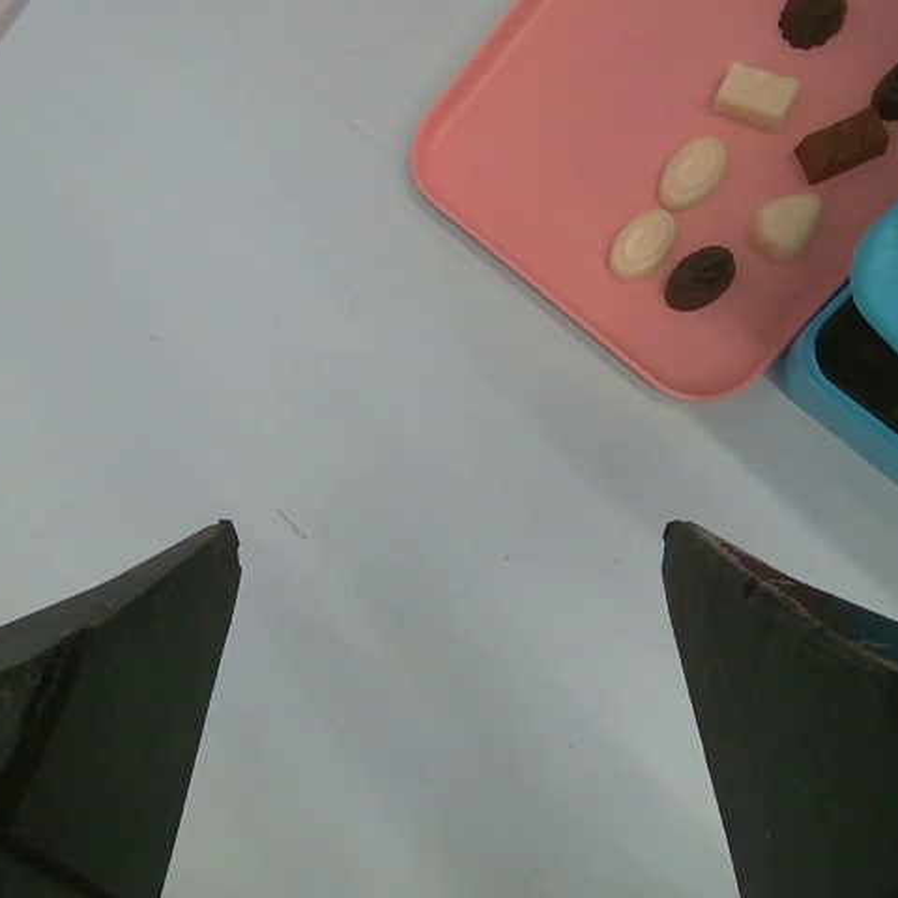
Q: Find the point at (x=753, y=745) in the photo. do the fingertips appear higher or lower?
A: In the photo, the fingertips appear higher than the point at (x=753, y=745).
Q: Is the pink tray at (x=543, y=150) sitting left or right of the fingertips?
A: Hmm, right.
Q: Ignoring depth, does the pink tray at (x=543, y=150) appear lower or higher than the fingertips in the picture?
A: In the picture, the pink tray at (x=543, y=150) appears higher than the fingertips.
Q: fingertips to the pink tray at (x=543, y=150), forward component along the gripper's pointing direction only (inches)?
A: The pink tray at (x=543, y=150) is 11.3 in ahead.
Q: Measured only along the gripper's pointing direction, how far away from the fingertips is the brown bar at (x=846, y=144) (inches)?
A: 9.4 in in the pointing direction.
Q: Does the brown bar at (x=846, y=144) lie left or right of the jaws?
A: Right.
